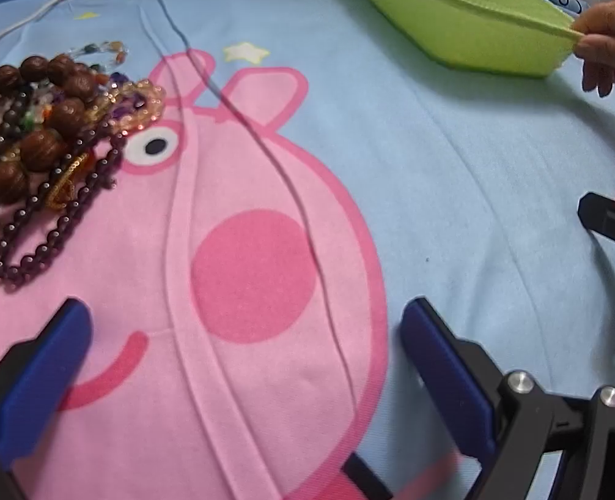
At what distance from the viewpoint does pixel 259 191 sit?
0.141 m

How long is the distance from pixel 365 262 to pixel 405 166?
54 millimetres

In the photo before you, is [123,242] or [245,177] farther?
[245,177]

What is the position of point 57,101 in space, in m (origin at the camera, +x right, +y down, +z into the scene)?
(-0.105, -0.061, 0.125)

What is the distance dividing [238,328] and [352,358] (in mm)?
36

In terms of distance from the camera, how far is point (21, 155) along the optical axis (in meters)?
0.106

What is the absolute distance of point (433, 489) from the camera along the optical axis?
0.093m

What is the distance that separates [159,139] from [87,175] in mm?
37

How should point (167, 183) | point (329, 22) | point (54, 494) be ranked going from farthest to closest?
point (329, 22), point (167, 183), point (54, 494)

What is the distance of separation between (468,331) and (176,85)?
172 mm

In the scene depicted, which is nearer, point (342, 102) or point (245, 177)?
point (245, 177)

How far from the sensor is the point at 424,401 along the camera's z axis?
0.108 meters

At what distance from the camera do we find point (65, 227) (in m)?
0.115

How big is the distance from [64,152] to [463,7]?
0.219 meters

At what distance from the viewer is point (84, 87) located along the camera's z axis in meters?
0.124

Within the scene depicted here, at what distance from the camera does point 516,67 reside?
22.1 centimetres

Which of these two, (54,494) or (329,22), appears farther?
(329,22)

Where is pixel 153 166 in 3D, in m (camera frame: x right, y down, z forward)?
(-0.061, -0.033, 0.140)

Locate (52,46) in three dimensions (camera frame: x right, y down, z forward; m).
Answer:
(-0.168, -0.134, 0.183)

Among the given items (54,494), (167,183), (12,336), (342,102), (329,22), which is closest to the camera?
(54,494)

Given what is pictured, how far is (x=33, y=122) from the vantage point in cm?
12.2

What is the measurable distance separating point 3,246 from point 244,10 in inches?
8.77

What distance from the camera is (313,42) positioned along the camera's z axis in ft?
0.688
